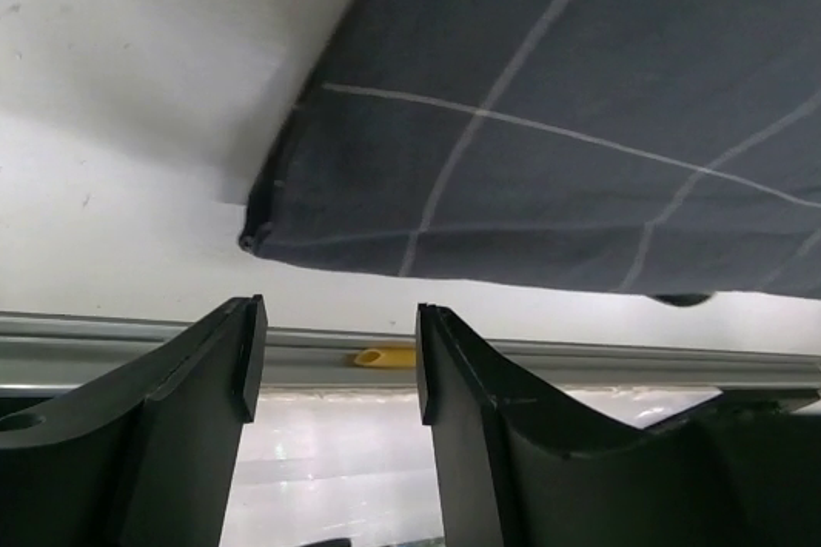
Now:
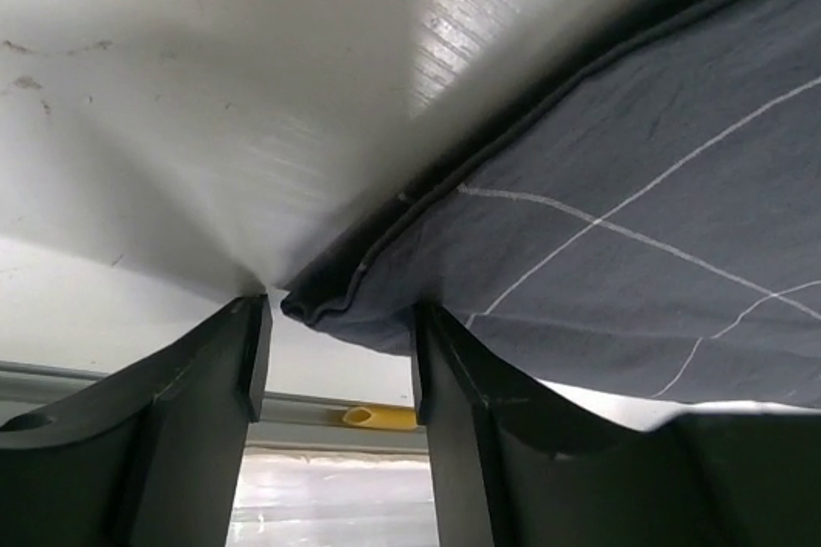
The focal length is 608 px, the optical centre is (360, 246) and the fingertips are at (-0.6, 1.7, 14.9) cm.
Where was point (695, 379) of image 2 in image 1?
[658, 266]
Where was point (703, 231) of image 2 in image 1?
[592, 110]
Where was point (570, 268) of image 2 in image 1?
[481, 167]
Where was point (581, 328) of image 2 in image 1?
[520, 229]
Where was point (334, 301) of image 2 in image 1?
[265, 224]
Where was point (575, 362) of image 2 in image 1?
[527, 262]
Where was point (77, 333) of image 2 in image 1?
[78, 276]
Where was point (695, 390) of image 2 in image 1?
[663, 278]
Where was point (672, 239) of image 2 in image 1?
[565, 122]
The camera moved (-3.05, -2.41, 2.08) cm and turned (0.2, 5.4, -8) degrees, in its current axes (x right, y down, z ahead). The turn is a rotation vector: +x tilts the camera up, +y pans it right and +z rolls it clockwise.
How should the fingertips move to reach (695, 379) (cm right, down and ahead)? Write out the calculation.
In image 1: (658, 266)
Lens distortion: small
With the camera's turn undone = (658, 266) rotated by (-0.2, -5.4, 8) degrees = (585, 303)
Shift in x = 585 - 695 = -110 px
Pixels from centre = 585 - 360 = 225 px
Depth = (focal length × move right - pixels from centre × move ahead) / shift = (608 × (-3.05) - 225 × 2.08) / (-110) = (-1854.4 - 468) / (-110) = -2322.4 / (-110) = 21.1 cm
Right of the camera ≈ 11.8 cm
Down from the camera ≈ 4.7 cm
From the fingertips = (right, down, depth) - fingertips = (11.8, 4.7, 21.1) - (-0.6, 1.7, 14.9) = (12.4, 3.0, 6.2) cm
Between the fingers? no
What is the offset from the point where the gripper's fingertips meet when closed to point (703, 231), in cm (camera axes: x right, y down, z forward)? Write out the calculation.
In image 1: (592, 110)
Lens distortion: small
With the camera's turn undone = (592, 110) rotated by (-0.2, -5.4, 8) degrees = (544, 145)
Shift in x = 544 - 703 = -159 px
Pixels from centre = 544 - 360 = 184 px
Depth = (focal length × move right - pixels from centre × move ahead) / shift = (608 × (-3.05) - 184 × 2.08) / (-159) = (-1854.4 - 382.72) / (-159) = -2237.12 / (-159) = 14.1 cm
Right of the camera = (x - centre x) × depth / focal length = (703 - 360) × 14.1 / 608 = 8.0 cm
Down from the camera = (y - centre y) × depth / focal length = (231 - 246) × 14.1 / 608 = -0.3 cm
From the fingertips = (right, down, depth) - fingertips = (8.0, -0.3, 14.1) - (-0.6, 1.7, 14.9) = (8.6, -2.0, -0.8) cm
Between the fingers? no
